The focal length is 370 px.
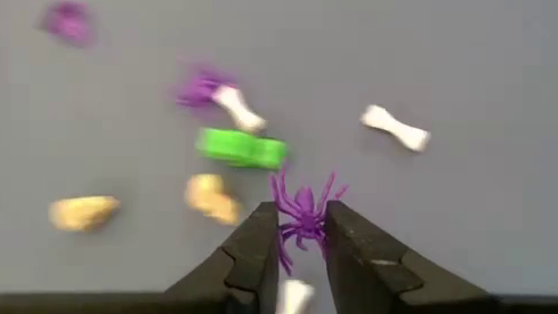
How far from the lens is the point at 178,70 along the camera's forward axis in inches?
7.33

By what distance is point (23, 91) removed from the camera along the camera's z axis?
0.658 feet

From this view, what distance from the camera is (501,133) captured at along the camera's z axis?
152 millimetres

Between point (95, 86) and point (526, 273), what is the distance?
0.696 ft

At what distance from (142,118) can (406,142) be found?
125 millimetres

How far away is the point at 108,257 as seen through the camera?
16.6 cm

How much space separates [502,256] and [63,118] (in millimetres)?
212

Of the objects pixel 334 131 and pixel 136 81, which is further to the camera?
pixel 136 81

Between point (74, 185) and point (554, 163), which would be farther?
point (74, 185)

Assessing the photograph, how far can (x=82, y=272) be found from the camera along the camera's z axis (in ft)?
0.546

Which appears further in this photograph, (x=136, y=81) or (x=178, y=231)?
(x=136, y=81)

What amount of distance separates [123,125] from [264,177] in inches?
3.10

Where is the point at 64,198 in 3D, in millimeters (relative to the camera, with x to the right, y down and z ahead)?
(-107, 20, 178)

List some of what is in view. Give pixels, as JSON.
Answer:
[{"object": "purple spider", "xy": [302, 209]}]

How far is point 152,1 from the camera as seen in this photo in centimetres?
20.1

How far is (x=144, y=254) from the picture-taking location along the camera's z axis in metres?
0.164

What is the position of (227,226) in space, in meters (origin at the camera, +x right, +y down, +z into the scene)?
(-0.023, 0.030, 0.161)

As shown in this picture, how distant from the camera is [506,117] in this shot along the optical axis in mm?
153
